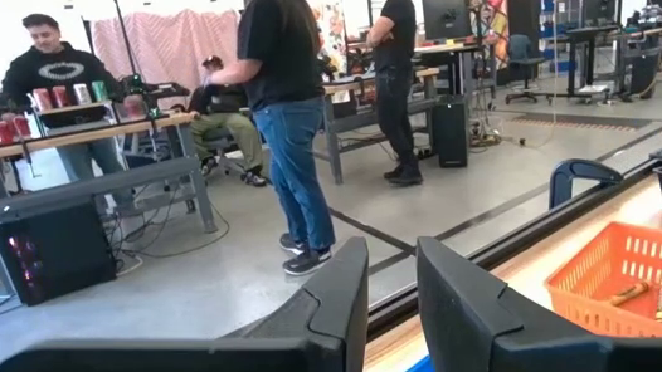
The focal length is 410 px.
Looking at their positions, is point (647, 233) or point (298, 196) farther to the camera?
point (298, 196)

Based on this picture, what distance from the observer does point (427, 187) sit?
10.513 feet

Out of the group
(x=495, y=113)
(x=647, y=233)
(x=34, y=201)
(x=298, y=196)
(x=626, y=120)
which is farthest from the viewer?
(x=495, y=113)

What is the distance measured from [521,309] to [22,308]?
2911 mm

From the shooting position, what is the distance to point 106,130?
7.052 feet

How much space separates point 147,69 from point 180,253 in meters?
1.732

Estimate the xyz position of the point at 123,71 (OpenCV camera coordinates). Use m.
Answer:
(-1.660, -0.927, 3.382)

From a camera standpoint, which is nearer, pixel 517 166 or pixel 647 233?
pixel 647 233

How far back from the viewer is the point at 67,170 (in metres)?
2.609

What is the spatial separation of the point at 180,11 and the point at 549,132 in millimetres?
3746

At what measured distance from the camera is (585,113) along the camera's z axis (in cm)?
458.3

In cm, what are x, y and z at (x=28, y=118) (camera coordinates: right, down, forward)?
(-168.0, -37.4, 236.6)

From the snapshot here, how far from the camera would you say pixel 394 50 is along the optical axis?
271.6 cm

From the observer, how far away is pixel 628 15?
4.416 metres

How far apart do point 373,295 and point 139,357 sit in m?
2.012

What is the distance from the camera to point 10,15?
9.761 ft

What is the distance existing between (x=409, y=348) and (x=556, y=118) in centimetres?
508.5

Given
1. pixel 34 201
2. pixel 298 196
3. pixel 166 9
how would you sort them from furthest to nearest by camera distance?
pixel 166 9, pixel 34 201, pixel 298 196

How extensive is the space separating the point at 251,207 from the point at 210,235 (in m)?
0.484

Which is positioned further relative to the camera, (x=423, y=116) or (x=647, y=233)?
(x=423, y=116)

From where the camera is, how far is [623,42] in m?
4.516

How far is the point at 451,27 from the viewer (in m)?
3.869

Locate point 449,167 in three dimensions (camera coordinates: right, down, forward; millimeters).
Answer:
(1067, -162, 3581)
